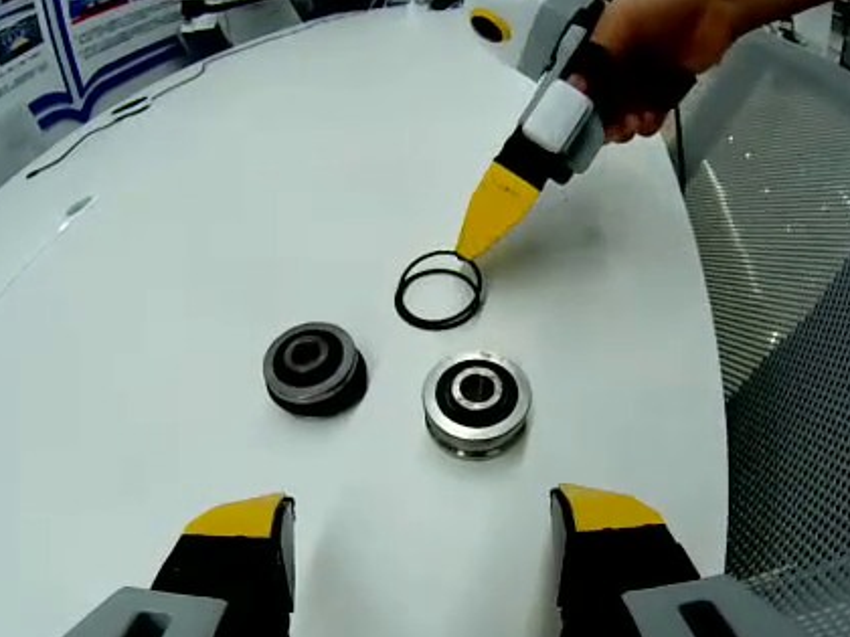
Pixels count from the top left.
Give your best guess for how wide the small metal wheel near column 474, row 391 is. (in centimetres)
3.9 centimetres
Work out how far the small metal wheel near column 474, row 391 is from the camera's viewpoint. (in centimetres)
15.9 centimetres
